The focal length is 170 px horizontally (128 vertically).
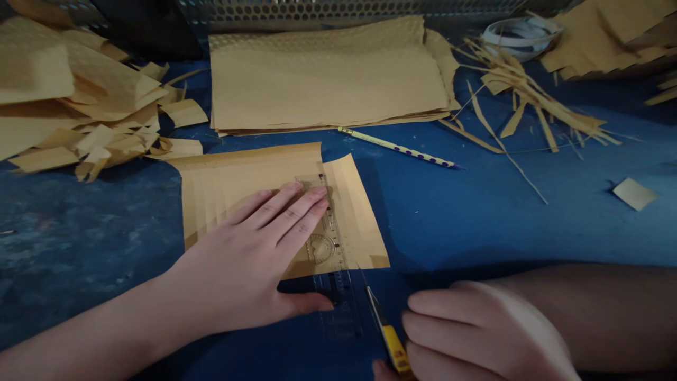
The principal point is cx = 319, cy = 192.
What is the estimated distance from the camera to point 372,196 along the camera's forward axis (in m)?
0.186

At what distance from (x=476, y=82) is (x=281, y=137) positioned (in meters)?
0.292

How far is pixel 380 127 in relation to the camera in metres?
0.211

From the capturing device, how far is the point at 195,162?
0.175 m

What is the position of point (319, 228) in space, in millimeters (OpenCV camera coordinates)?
(0, 49, 174)

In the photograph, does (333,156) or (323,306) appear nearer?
(323,306)

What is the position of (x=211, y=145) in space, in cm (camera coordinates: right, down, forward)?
(-12.7, -7.3, 19.8)

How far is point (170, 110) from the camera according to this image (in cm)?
20.0

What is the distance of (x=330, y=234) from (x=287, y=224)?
48mm

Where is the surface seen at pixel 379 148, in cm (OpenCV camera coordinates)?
(7.2, -7.0, 20.2)

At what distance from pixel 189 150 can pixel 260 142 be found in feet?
0.261

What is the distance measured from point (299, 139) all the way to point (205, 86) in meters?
0.154

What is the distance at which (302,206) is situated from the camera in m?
0.166

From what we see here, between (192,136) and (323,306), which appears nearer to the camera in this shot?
(323,306)

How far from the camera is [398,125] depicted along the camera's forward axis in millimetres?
213

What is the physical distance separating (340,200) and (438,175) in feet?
0.402

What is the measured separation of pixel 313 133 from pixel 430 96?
15.0cm

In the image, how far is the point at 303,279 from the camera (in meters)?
0.162

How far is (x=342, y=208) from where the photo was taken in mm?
180

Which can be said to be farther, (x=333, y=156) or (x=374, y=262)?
(x=333, y=156)

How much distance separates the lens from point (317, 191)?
174mm
